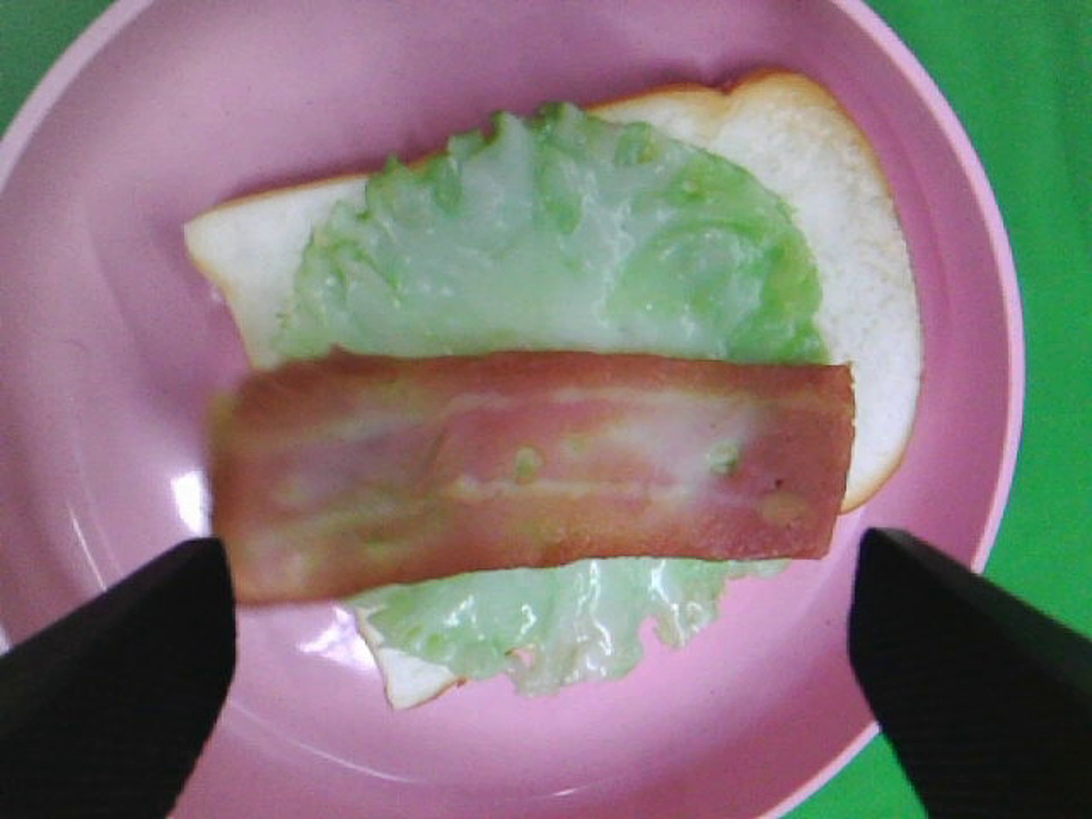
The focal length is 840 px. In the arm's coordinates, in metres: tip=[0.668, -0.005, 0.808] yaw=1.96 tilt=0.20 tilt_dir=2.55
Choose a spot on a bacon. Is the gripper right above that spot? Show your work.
Bacon: pixel (369, 470)
Going straight down, the gripper lands at: (500, 481)
Error right in the picture ≈ -0.024 m
Error up in the picture ≈ 0.004 m
Picture right, in the arm's axes = (cos(yaw), sin(yaw)) = (cos(1.96), sin(1.96)) = (-0.379, 0.925)
Picture up, in the arm's axes = (-sin(yaw), cos(yaw)) = (-0.925, -0.379)
Move = error right * picture right + error up * picture up = -0.024 * (-0.379, 0.925) + 0.004 * (-0.925, -0.379) = (0.005, -0.024) m
Target = tip + move = (0.668, -0.005) + (0.005, -0.024) = (0.673, -0.029) m
Length of the move = sqrt(0.005^2 + (-0.024)^2) = 0.025 m
Lined up (within 0.02 m)? 0.025 >= 0.02, so no
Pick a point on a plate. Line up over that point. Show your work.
Plate: pixel (180, 106)
Going straight down, the gripper lands at: (500, 481)
Error right in the picture ≈ -0.058 m
Error up in the picture ≈ 0.068 m
Picture right, in the arm's axes = (cos(yaw), sin(yaw)) = (cos(1.96), sin(1.96)) = (-0.379, 0.925)
Picture up, in the arm's axes = (-sin(yaw), cos(yaw)) = (-0.925, -0.379)
Move = error right * picture right + error up * picture up = -0.058 * (-0.379, 0.925) + 0.068 * (-0.925, -0.379) = (-0.041, -0.079) m
Target = tip + move = (0.668, -0.005) + (-0.041, -0.079) = (0.627, -0.084) m
Length of the move = sqrt((-0.041)^2 + (-0.079)^2) = 0.089 m
Lined up already (within 0.02 m)? 0.089 >= 0.02, so no
